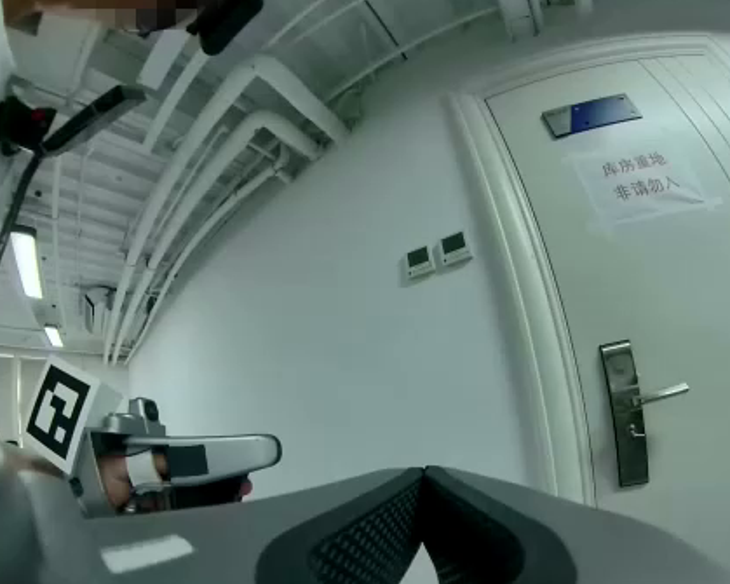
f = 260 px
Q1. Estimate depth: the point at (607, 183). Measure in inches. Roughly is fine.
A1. 19 in from the camera.

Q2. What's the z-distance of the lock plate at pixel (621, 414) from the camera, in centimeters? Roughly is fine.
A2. It's 35 cm away.

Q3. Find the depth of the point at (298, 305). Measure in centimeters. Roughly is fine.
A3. Roughly 106 cm from the viewpoint.

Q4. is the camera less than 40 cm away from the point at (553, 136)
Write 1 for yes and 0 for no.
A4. 0

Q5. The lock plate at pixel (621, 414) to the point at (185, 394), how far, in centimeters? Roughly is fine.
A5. I get 250 cm.

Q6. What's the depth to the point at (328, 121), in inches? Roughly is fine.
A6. 41 in.

